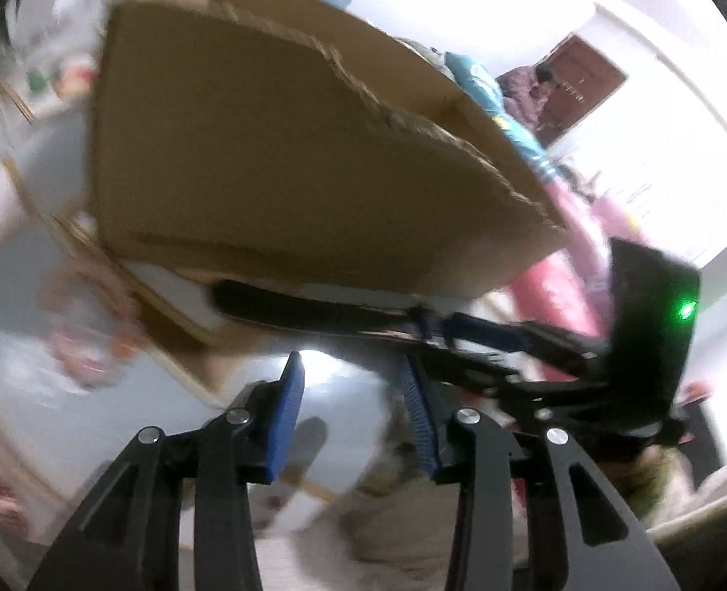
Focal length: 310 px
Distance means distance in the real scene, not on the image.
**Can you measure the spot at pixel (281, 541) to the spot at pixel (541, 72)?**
2452 mm

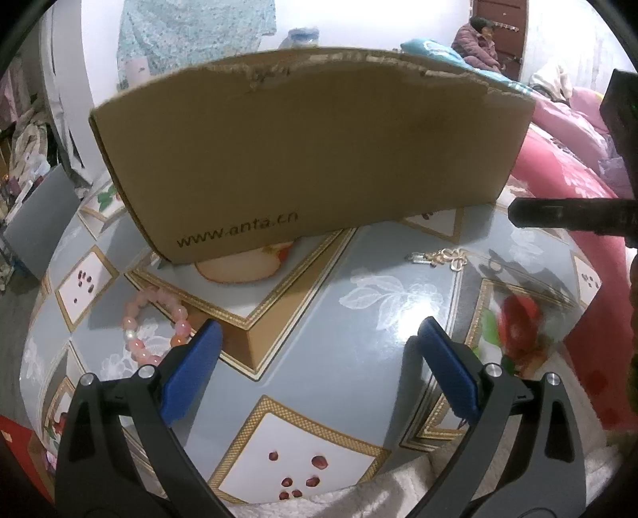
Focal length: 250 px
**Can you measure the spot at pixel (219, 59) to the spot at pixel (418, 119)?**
103 mm

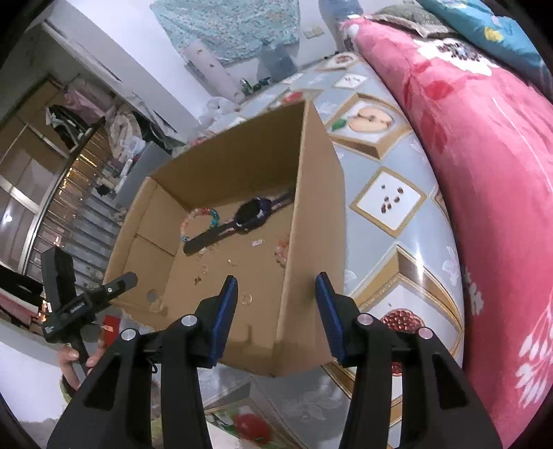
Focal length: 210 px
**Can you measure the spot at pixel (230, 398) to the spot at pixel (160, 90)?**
1982 mm

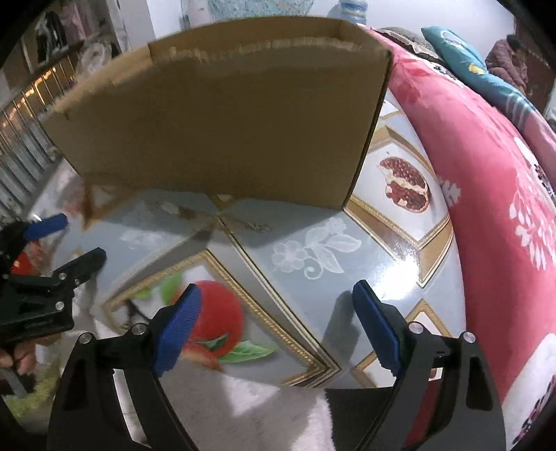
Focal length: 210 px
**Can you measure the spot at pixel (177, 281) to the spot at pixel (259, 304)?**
58 mm

